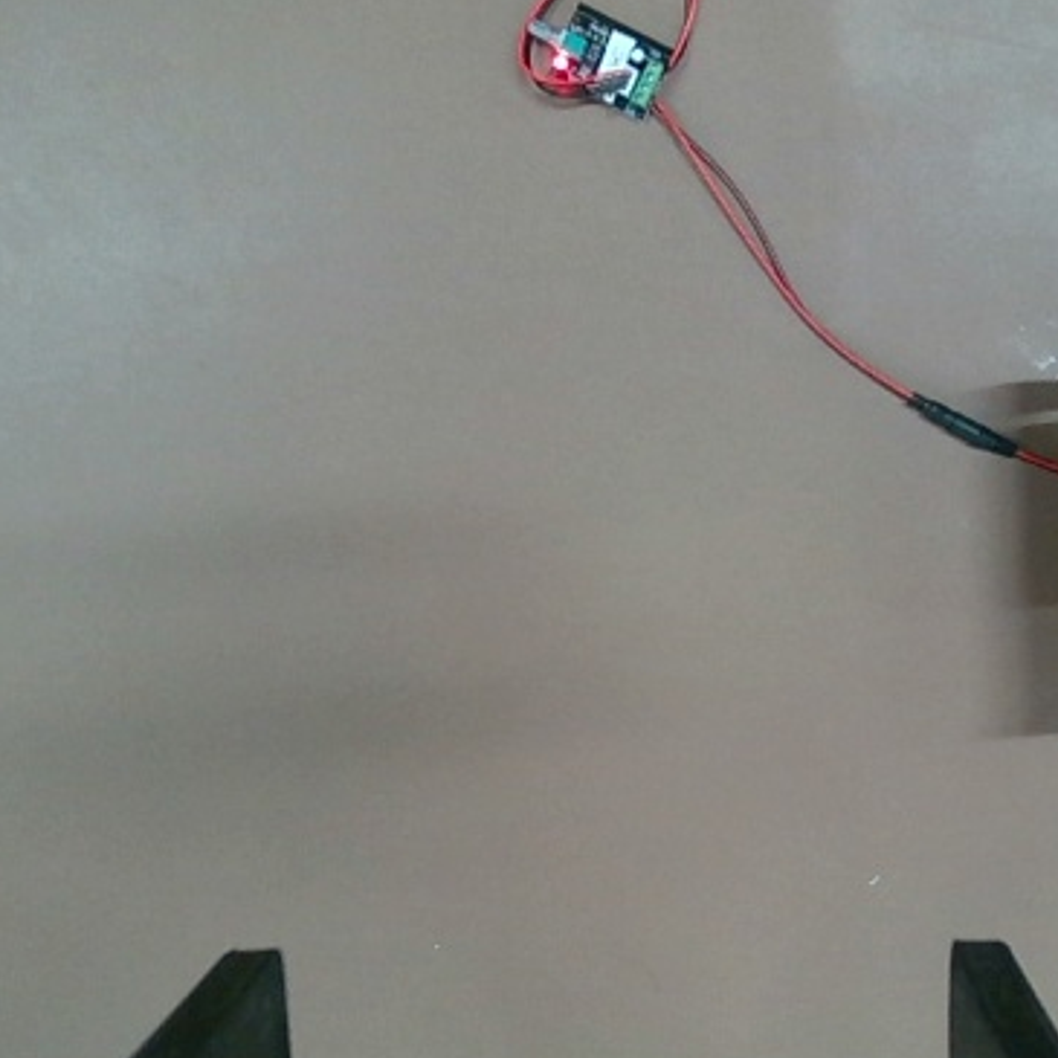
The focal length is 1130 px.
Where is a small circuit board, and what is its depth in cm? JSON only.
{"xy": [601, 47], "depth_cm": 51.9}
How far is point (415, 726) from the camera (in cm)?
60.4
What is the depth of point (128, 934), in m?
0.632
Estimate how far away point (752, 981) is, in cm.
63.8
